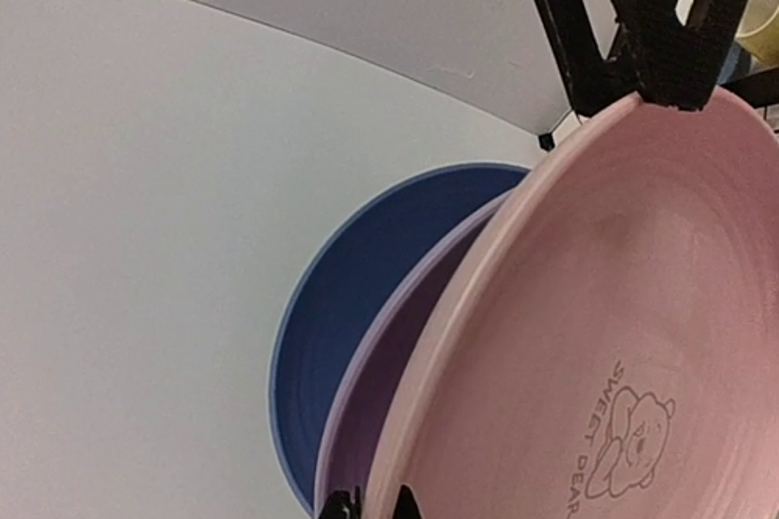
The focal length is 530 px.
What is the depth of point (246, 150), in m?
0.592
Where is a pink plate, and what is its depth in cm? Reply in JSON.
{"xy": [595, 424], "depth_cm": 13.0}
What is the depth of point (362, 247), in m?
0.213
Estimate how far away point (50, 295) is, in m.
0.408
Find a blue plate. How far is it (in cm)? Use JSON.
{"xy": [380, 242], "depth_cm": 21.8}
